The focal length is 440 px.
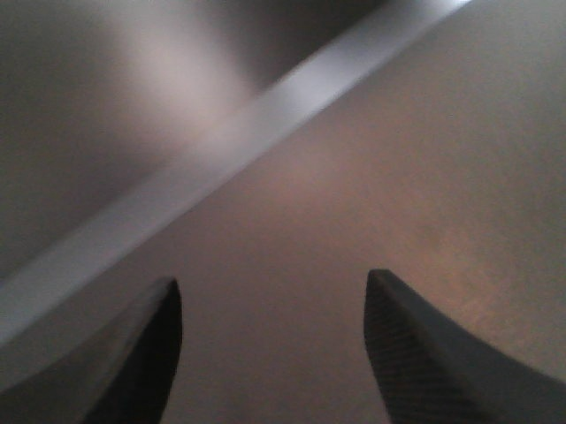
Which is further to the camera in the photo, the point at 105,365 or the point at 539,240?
the point at 539,240

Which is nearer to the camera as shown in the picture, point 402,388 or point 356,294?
point 402,388

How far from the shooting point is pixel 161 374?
0.332ft

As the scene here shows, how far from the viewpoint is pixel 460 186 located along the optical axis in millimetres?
339

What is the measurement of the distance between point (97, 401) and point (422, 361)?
0.057m

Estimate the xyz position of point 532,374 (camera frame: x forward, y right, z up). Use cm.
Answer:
(7.2, 4.3, -3.0)

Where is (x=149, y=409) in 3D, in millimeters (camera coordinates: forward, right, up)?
(92, -25, -45)

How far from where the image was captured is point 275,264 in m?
0.336

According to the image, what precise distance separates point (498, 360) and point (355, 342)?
0.231 m

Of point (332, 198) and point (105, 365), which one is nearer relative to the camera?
point (105, 365)

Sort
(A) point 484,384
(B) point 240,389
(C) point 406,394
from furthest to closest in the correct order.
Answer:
(B) point 240,389 → (C) point 406,394 → (A) point 484,384

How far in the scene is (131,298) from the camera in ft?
0.991

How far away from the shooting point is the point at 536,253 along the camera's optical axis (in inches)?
11.81

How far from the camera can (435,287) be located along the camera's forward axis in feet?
0.998

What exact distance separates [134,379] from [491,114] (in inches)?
14.51

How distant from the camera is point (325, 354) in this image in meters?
0.298

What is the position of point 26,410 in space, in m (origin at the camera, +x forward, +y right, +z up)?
(0.061, -0.033, -0.030)

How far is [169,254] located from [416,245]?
194mm

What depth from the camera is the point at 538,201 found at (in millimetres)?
319

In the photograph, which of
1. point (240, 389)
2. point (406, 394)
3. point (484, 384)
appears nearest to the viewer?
point (484, 384)

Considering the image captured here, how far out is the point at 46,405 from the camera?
0.063m

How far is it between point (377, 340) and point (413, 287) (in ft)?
0.709
